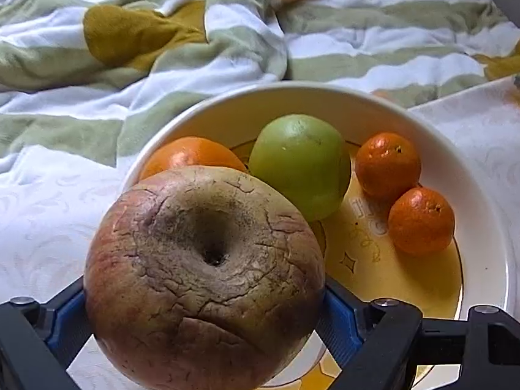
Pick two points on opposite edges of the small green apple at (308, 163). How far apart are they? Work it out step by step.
True size ≈ 5.1 cm
Endpoints: (264, 127), (344, 193)
Size in the image = √((344 − 264)² + (193 − 127)²) = 104 px
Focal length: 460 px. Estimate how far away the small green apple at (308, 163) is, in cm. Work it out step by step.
Distance from the camera = focal length × true size / size in the image = 460 × 5.1 / 104 = 22.6 cm
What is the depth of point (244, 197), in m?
0.115
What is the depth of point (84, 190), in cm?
26.2
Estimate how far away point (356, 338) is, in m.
0.096
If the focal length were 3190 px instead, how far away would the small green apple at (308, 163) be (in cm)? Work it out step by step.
Distance from the camera = focal length × true size / size in the image = 3190 × 5.1 / 104 = 156.4 cm
